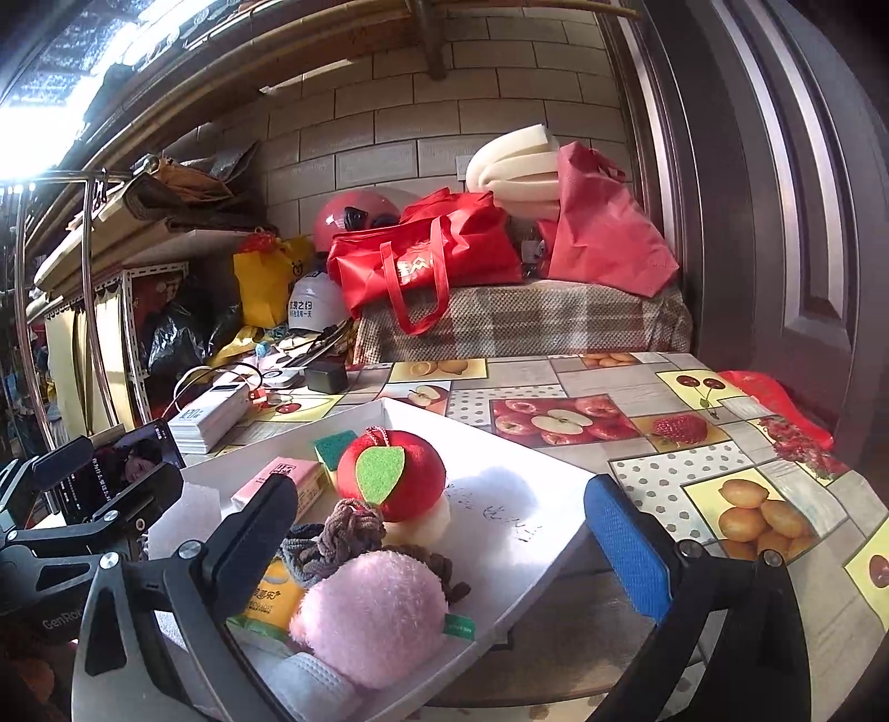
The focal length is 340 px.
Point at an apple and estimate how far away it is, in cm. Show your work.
Pixel: (514, 425)
Endpoints: (494, 424), (532, 424)
Apparent size = 532 − 494 = 38 px
Real size ≈ 4.1 cm
Depth = focal length × real size ÷ apparent size = 340 × 4.1 ÷ 38 = 36.7 cm
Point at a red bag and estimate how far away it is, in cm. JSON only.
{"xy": [449, 239], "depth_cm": 63.0}
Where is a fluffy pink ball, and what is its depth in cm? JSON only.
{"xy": [375, 620], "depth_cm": 10.7}
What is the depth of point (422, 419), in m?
0.332
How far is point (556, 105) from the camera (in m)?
0.774
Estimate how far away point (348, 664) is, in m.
0.098
